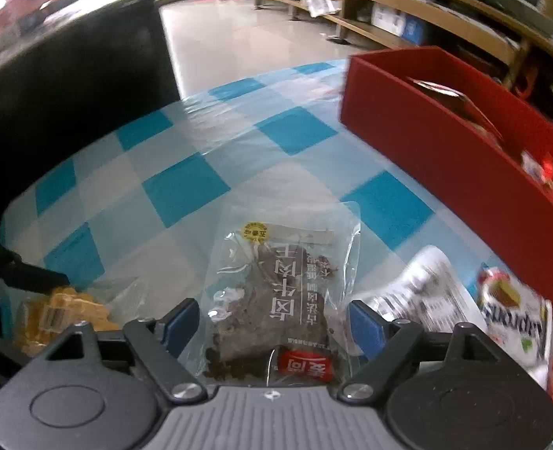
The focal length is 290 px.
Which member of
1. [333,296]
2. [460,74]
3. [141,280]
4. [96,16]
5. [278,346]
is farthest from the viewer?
[460,74]

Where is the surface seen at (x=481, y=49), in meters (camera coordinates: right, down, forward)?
(0.703, -0.608, 0.682)

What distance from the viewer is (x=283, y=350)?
0.119 metres

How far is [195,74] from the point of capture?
3.051 ft

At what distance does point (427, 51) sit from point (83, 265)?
1.322 feet

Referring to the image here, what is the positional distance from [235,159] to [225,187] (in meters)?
0.031

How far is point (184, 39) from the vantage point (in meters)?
1.207

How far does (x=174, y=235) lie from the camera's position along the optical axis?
0.195 meters

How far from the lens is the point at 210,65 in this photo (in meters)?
0.971

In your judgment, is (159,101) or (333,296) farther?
(159,101)

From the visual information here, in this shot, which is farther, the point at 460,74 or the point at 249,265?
the point at 460,74

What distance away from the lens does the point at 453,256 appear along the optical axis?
0.180 metres

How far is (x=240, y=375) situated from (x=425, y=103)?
0.201 metres

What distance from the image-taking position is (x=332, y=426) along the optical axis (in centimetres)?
4.4

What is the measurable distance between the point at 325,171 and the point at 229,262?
103 mm

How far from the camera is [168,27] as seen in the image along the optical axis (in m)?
1.396

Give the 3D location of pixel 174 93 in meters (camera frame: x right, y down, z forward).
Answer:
(-0.125, -0.162, 0.320)
